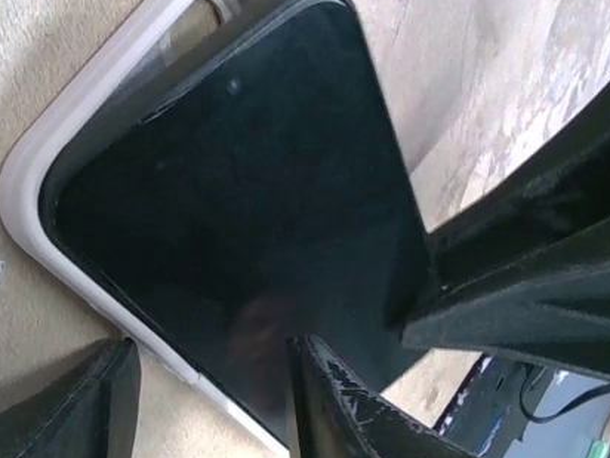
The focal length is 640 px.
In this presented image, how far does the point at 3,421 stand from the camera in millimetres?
89

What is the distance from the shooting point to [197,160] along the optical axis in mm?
124

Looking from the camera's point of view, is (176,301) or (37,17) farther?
(176,301)

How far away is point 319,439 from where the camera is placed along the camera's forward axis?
0.101m

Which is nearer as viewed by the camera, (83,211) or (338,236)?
(83,211)

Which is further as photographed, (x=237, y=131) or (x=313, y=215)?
(x=313, y=215)

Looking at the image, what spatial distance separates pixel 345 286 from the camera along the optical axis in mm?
170

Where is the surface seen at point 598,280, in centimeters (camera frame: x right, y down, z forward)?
(7.6, 1.4, 17.3)

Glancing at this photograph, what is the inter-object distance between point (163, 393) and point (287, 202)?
2.45 inches

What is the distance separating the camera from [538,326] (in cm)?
18.8

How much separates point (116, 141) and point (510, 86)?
0.743 feet

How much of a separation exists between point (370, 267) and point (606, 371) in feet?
0.264

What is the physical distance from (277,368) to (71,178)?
8.2 cm

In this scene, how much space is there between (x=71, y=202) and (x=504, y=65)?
0.729ft

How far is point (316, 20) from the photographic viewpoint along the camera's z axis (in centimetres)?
12.6

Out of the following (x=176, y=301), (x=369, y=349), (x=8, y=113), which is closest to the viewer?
(x=8, y=113)

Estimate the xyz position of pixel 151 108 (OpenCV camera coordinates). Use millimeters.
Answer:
(-28, -22, 114)

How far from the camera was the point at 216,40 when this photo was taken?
0.398 feet

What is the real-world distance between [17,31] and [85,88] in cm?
1.5

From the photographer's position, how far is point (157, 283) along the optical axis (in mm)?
131

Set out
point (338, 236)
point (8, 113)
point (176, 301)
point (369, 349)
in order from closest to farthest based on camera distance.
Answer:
point (8, 113), point (176, 301), point (338, 236), point (369, 349)

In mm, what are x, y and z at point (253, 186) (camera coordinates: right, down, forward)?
(-11, -9, 136)

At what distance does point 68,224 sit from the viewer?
11.3 centimetres
